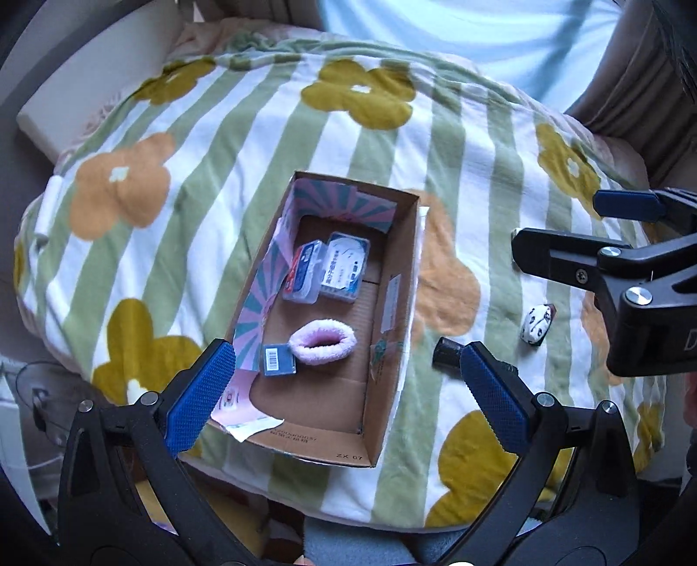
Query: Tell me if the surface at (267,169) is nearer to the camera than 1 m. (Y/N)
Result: Y
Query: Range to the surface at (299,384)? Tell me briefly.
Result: 0.314 m.
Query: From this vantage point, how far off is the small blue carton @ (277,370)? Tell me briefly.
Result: Depth: 0.287 m.
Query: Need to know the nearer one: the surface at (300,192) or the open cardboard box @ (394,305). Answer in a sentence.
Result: Pretty sure it's the open cardboard box @ (394,305).
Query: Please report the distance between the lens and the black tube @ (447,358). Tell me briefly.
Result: About 0.337 m.
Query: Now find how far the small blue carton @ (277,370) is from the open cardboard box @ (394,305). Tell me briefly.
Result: 0.155 m or so.
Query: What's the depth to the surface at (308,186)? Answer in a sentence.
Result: I'd say 0.342 m.
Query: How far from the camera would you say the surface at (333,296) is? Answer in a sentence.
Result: I'd estimate 0.355 m.
